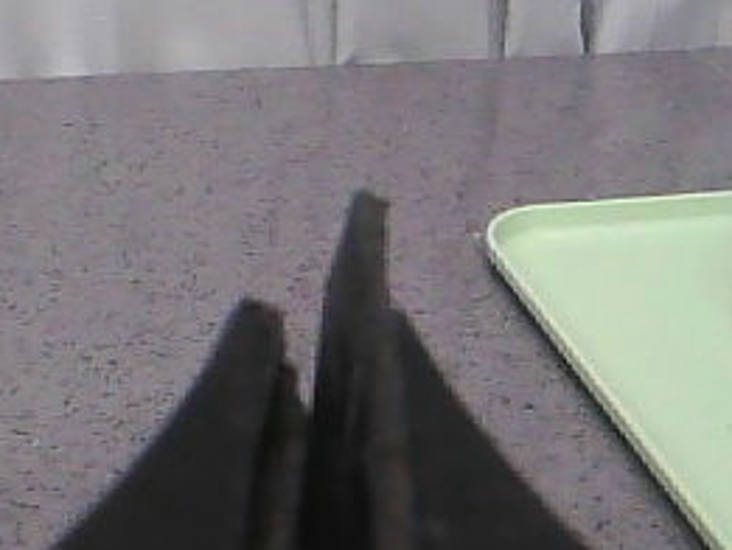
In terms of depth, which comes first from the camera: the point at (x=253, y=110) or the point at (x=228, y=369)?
the point at (x=228, y=369)
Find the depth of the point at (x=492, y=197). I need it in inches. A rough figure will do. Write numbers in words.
twenty-six inches
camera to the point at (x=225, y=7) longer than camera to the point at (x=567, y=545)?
yes
